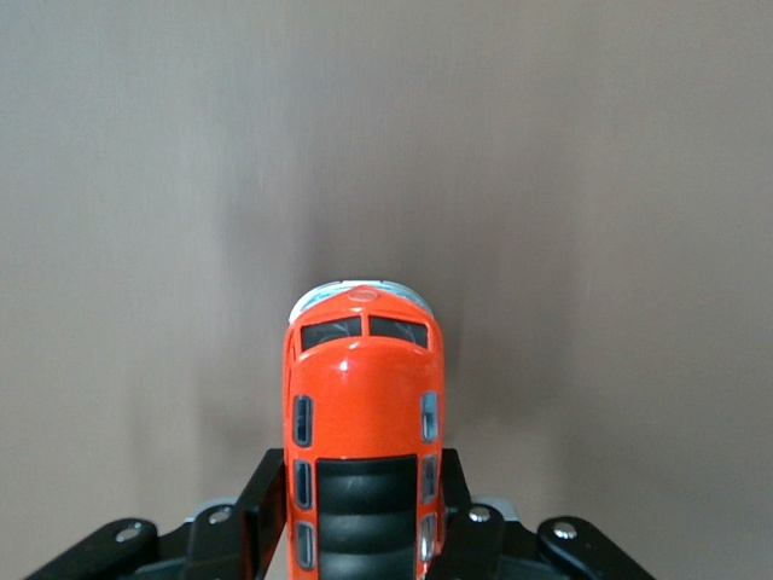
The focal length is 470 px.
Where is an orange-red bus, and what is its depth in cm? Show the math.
Location: (364, 341)
Opposite edges: (284, 430), (442, 430)
Size in the image = 442 - 284 = 158 px
Physical size: about 4.3 cm
Distance = focal length * physical size / size in the image = 470 * 4.3 / 158 = 12.8 cm
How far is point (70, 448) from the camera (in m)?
0.164
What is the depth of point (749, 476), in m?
0.197
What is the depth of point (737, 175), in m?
0.180
